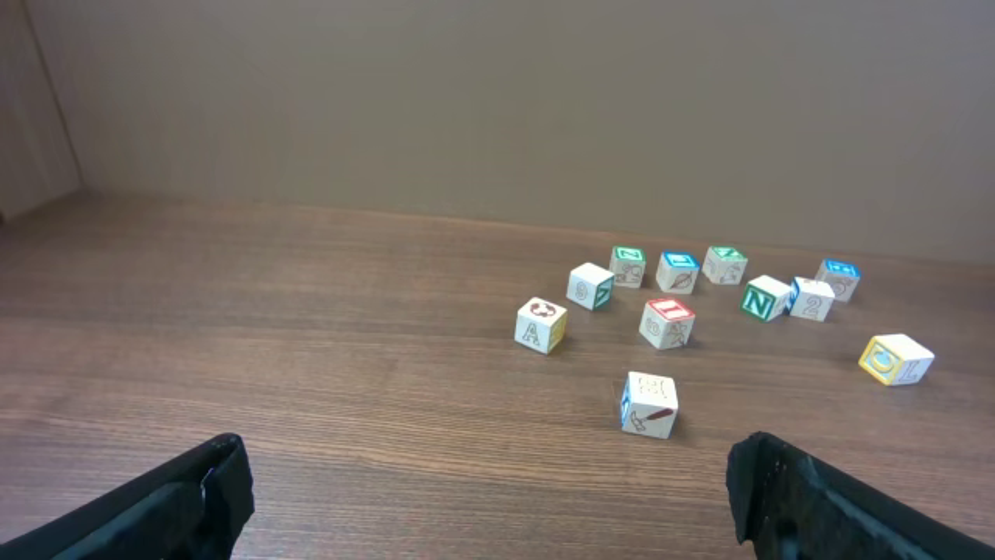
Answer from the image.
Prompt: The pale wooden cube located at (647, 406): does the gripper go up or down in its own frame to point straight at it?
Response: Down.

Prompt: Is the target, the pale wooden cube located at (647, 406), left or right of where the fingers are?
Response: Right.

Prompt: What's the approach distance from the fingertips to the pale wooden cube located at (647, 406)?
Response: 18.5 centimetres.

